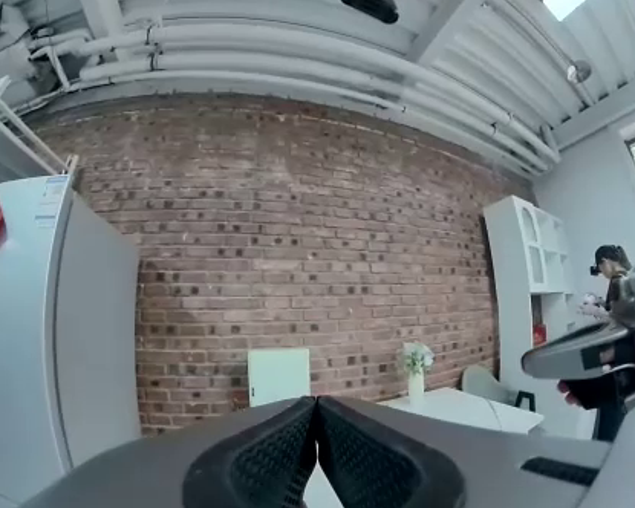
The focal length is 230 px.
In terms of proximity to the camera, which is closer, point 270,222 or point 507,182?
point 270,222

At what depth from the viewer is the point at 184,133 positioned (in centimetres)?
109.8

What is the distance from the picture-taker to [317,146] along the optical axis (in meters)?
1.298

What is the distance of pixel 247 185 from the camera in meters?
1.118

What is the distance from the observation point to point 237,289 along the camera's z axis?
0.982 metres

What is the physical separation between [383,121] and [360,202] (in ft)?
2.376

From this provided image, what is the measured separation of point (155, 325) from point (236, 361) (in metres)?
0.395

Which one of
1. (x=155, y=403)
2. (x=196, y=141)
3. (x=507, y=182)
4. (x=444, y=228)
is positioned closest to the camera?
(x=155, y=403)

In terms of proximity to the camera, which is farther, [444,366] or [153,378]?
[444,366]

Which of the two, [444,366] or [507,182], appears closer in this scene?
[444,366]

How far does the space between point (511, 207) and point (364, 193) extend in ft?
3.367

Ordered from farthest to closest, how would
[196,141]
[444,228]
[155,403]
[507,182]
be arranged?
[507,182]
[444,228]
[196,141]
[155,403]

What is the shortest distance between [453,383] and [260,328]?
3.955ft

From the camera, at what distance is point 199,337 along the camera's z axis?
2.898 ft

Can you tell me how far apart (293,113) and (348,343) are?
52.76 inches

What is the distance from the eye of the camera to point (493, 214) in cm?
144.6

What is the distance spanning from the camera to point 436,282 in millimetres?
1300

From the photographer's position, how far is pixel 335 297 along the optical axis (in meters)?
1.100

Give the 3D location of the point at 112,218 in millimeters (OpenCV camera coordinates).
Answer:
(-975, -204, 894)

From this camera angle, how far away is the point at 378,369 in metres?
1.064

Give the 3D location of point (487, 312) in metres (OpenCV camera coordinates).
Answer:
(1.194, 0.379, 1.381)

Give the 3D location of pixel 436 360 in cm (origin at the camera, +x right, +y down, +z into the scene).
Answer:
(70.4, 60.3, 117.3)

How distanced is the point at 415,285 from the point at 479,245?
2.346ft
